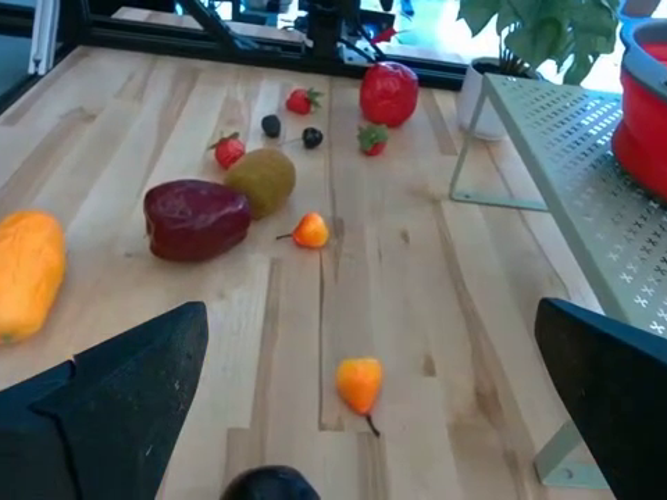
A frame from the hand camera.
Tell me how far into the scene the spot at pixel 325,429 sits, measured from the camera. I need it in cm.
29.3
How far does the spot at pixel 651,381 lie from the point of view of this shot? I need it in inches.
2.9
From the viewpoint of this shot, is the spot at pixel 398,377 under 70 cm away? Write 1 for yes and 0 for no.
1
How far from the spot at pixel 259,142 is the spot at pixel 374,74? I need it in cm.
17.6
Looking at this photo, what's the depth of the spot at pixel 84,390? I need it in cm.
6.5
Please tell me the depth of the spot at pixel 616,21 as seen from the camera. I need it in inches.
18.8
